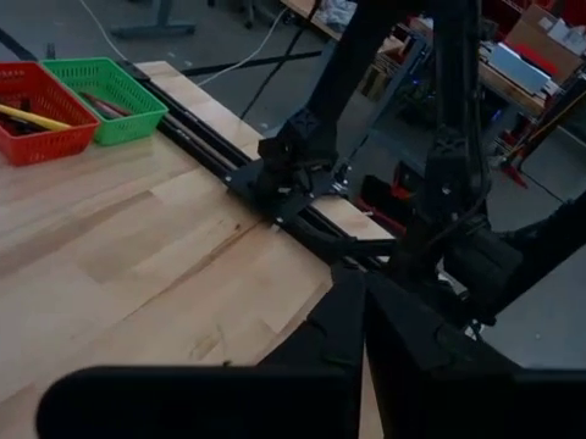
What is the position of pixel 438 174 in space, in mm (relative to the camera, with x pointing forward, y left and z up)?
(419, -159, 49)

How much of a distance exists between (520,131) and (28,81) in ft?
12.087

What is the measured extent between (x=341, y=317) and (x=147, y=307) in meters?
0.435

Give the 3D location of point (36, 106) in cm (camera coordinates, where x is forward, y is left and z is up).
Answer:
(61.0, 37.2, 16.4)

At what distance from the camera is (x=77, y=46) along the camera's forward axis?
2.315 meters

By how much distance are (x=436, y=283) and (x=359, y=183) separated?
6.430 ft

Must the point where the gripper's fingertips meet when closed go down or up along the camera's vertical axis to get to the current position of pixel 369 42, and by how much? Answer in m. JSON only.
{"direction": "up", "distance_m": 0.243}

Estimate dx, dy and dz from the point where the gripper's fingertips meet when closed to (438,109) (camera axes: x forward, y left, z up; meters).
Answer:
(0.313, -0.139, 0.141)

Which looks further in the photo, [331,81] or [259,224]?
[259,224]

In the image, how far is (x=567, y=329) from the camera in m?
2.419

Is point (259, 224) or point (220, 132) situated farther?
point (220, 132)

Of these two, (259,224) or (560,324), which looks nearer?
(259,224)

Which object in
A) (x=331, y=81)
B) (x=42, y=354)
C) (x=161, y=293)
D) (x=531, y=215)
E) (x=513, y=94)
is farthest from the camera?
(x=531, y=215)

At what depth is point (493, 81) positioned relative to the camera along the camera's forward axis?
1763 mm

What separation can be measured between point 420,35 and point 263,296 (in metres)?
1.808

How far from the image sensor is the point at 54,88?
59.6 cm

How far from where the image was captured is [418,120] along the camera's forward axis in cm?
262.7

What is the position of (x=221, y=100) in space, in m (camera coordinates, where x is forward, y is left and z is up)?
(2.555, 0.445, 0.752)

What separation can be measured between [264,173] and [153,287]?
0.791 ft

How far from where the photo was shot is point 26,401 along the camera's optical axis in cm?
36.2

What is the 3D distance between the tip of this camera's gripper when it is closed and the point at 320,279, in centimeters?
50.4

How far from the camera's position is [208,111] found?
0.804 meters

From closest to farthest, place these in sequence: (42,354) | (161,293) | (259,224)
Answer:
(42,354)
(161,293)
(259,224)

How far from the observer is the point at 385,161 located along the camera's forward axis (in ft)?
9.024

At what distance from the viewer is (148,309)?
46.5 centimetres

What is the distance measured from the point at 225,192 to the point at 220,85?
2218 mm

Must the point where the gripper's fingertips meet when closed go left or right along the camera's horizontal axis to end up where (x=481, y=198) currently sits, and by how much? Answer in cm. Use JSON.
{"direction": "right", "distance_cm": 18.1}
